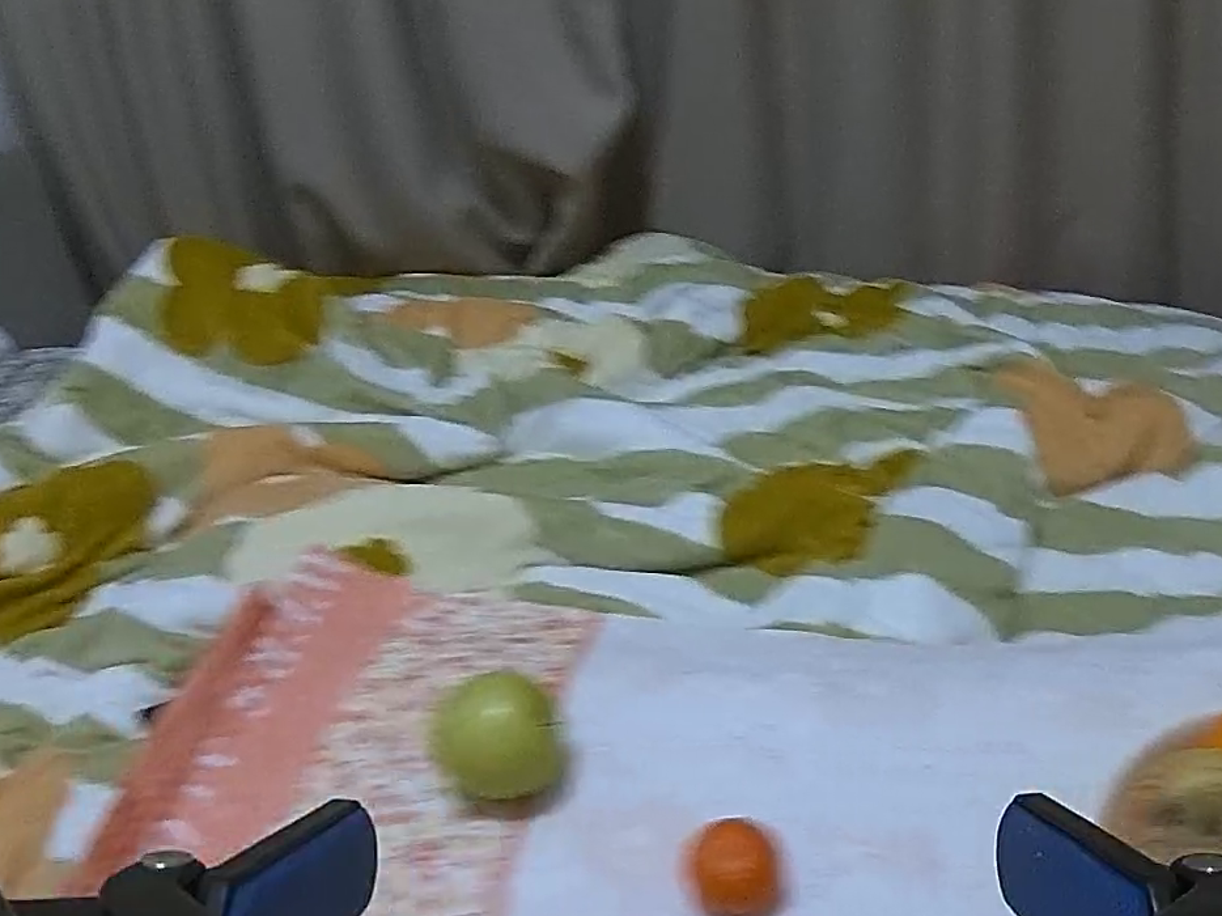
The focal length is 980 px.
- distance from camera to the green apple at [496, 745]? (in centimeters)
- 39.0 centimeters or so.
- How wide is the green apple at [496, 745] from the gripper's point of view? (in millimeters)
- Best guess: 54 millimeters.
